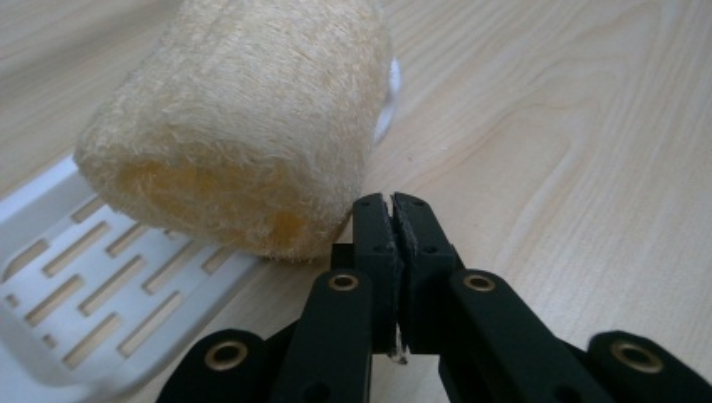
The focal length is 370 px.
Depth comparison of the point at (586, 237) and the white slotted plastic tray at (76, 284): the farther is the point at (586, 237).
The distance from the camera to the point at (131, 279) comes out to 11.4 centimetres.
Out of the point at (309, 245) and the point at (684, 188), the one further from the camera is the point at (684, 188).
